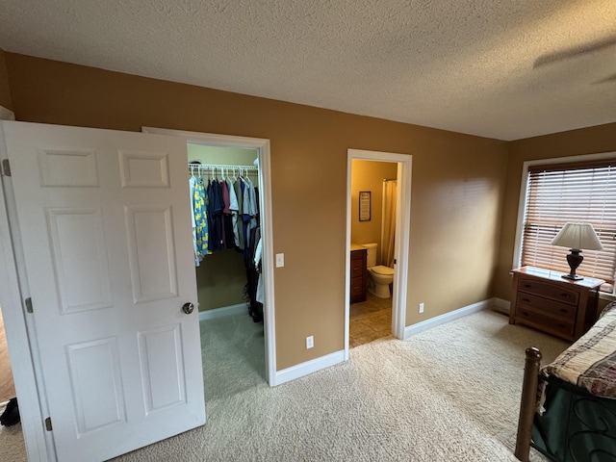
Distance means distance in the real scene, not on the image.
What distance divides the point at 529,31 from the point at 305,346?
98.4 inches

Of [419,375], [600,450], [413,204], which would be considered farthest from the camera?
[413,204]

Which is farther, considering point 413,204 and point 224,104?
point 413,204

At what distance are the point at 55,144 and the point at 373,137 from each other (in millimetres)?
2243

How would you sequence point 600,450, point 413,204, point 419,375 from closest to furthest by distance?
point 600,450, point 419,375, point 413,204

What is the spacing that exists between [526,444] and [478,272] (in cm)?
235

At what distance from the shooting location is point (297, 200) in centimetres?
210

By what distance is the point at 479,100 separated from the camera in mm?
2016

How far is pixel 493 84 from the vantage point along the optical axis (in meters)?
1.72

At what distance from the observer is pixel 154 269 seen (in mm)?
1558

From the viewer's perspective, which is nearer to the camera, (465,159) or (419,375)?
(419,375)

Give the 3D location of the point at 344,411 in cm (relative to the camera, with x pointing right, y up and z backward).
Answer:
(27, -137, -195)

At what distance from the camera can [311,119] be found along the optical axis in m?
2.09

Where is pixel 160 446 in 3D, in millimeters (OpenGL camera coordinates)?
(-963, -1402, -1677)

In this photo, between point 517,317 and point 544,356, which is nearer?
point 544,356

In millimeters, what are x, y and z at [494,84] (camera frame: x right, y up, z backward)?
(1248, 984, -1725)

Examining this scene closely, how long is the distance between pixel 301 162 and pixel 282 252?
75 cm

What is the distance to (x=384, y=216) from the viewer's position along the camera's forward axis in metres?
4.45

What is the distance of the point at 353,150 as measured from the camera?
230 centimetres

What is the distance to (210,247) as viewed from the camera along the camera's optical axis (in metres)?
2.98

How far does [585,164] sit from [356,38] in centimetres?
323

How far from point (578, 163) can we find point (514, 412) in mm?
2746

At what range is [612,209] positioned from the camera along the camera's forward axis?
272cm
